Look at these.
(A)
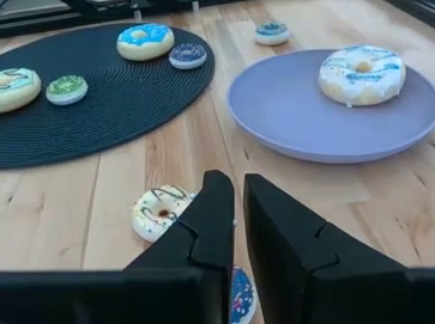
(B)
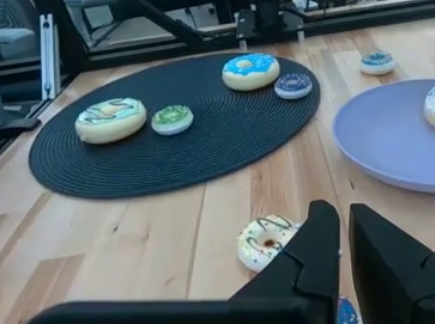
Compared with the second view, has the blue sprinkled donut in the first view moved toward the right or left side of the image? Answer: Left.
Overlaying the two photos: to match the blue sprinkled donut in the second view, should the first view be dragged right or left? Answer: Right.
